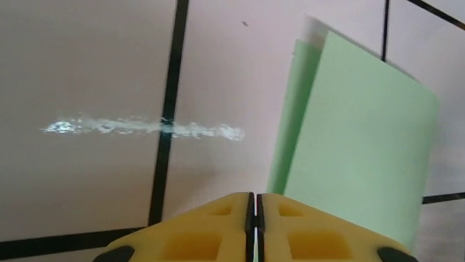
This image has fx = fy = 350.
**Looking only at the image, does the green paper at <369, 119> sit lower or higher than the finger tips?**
The green paper at <369, 119> is higher in the image.

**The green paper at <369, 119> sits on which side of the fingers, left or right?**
Should be right.

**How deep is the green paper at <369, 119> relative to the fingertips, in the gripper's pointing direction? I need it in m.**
Approximately 0.06 meters.

